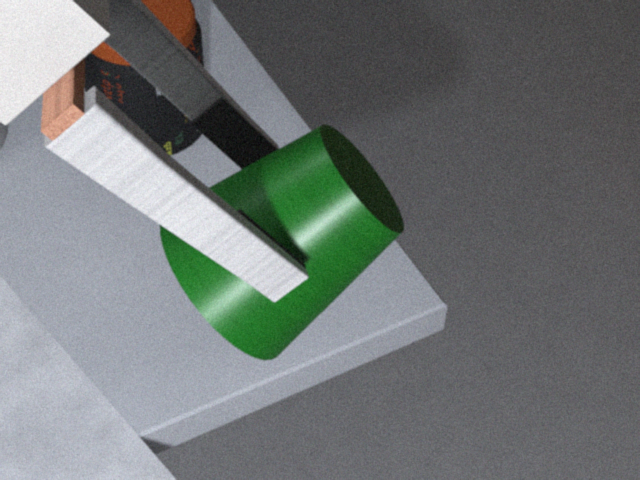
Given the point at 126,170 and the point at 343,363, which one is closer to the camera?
the point at 126,170

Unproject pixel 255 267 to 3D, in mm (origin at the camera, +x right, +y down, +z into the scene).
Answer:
(-25, 11, 443)

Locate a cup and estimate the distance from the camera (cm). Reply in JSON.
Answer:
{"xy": [305, 218], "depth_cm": 46.4}

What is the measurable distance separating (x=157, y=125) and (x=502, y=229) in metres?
1.317

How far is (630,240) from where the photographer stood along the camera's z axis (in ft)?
6.747

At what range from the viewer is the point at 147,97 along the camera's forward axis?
2.649 feet

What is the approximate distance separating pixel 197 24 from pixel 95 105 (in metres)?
0.464

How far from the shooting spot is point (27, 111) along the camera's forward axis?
892 mm

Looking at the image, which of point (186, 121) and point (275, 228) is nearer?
point (275, 228)

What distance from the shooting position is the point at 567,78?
234.5 cm

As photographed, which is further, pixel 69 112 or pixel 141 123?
pixel 141 123

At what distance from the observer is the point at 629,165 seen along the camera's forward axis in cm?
218.2

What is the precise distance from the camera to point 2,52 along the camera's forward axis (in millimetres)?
385

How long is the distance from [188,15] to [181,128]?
0.084 meters

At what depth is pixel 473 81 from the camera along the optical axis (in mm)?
2333

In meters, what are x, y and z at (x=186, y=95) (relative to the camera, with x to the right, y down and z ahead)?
(-0.058, -0.063, 0.503)

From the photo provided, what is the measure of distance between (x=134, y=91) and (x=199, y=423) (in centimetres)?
23.7

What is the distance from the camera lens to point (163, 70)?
495 millimetres
